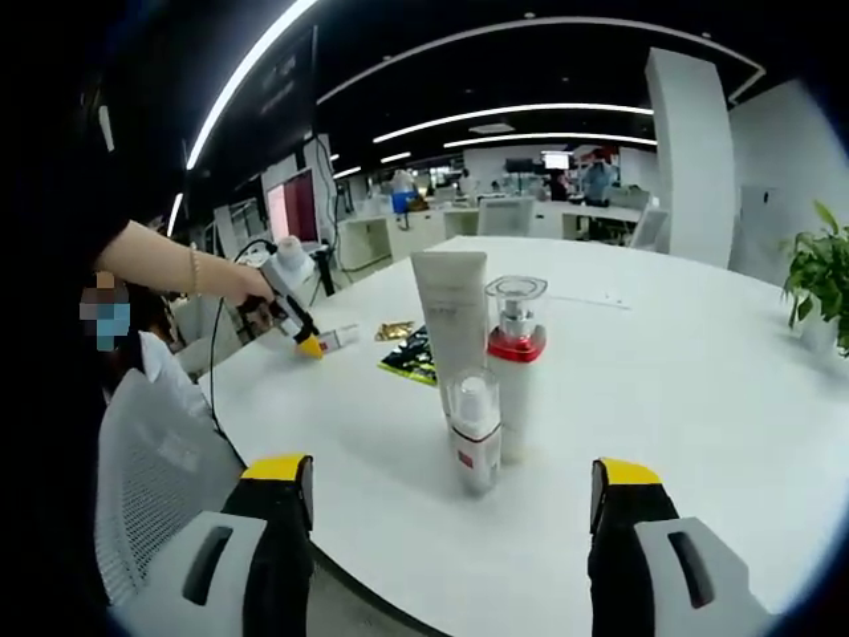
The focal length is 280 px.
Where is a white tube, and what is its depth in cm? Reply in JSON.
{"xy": [449, 278], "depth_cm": 20.0}
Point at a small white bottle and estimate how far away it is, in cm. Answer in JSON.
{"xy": [475, 417], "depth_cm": 17.1}
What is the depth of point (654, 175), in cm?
387.5
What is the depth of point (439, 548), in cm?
17.5
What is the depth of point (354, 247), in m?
3.724
